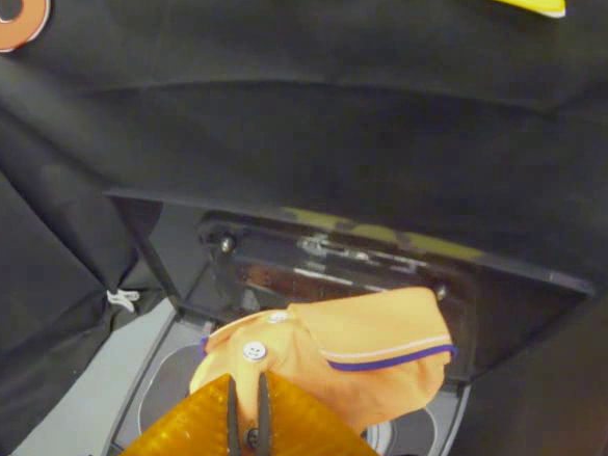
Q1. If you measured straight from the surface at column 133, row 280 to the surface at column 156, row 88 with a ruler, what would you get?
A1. Roughly 880 millimetres.

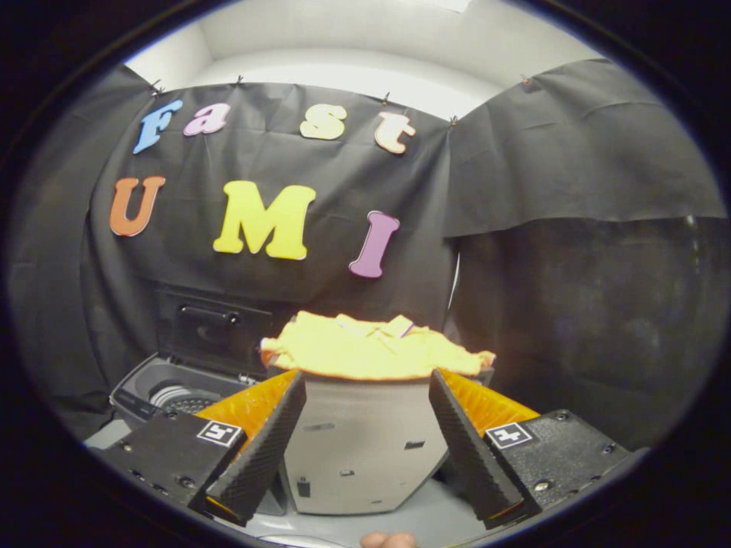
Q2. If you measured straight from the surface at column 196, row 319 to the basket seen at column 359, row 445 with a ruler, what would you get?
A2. Roughly 526 millimetres.

